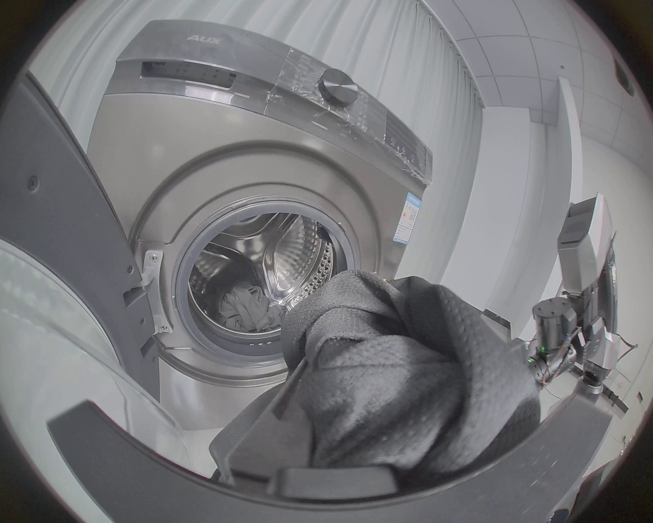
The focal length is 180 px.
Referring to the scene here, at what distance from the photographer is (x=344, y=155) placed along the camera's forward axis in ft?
0.775

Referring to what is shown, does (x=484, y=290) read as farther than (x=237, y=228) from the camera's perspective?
Yes

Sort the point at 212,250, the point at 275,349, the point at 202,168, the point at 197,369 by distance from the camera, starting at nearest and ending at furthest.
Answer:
the point at 202,168, the point at 197,369, the point at 275,349, the point at 212,250

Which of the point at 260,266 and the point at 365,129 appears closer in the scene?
the point at 365,129

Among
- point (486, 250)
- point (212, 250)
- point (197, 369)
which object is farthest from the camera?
point (486, 250)

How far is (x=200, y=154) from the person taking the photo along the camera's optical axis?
15.2 cm

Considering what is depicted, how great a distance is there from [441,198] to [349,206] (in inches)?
64.30

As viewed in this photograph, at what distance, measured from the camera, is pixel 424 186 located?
1.154ft

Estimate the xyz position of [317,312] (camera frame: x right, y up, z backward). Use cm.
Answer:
(-0.4, -2.8, -9.4)

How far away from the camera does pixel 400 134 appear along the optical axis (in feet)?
0.889

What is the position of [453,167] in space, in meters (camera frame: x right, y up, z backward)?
(1.279, 0.933, -1.393)

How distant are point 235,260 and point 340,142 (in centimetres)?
43.6

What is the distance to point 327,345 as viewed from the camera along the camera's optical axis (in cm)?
7.8

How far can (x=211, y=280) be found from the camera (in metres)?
0.486

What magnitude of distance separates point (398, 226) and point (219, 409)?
59.8 cm

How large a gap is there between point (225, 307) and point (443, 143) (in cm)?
187.6

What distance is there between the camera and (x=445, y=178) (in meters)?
1.358

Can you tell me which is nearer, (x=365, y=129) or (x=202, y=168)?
(x=202, y=168)

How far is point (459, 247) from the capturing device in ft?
6.646

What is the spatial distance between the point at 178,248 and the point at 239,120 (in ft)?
0.557

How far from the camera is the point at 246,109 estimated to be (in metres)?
0.152

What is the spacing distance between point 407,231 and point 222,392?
0.550 metres

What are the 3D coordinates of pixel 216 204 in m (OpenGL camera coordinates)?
(-0.133, 0.069, -0.190)
